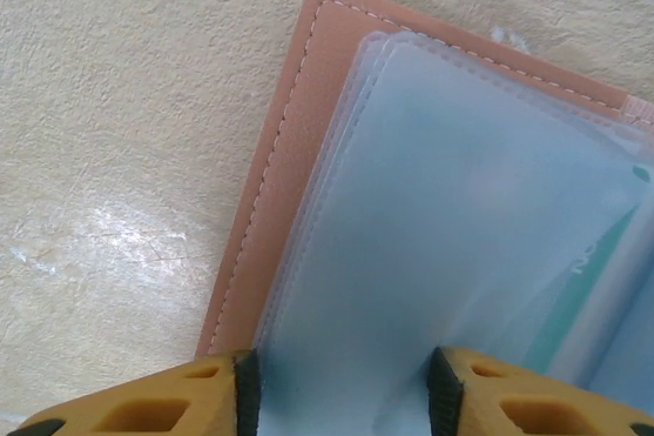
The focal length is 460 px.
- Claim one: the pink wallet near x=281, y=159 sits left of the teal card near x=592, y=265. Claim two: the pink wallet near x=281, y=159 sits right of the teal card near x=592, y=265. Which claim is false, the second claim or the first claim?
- The second claim.
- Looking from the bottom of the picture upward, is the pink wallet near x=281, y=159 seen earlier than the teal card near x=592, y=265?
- No.
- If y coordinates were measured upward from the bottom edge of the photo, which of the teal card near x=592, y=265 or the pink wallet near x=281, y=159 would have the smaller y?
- The teal card.
